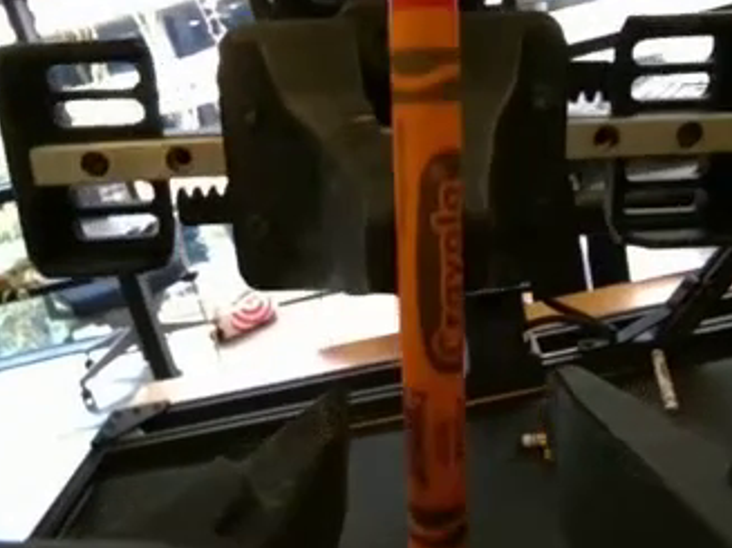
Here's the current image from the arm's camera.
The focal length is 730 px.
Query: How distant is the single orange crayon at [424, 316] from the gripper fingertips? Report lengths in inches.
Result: 0.8
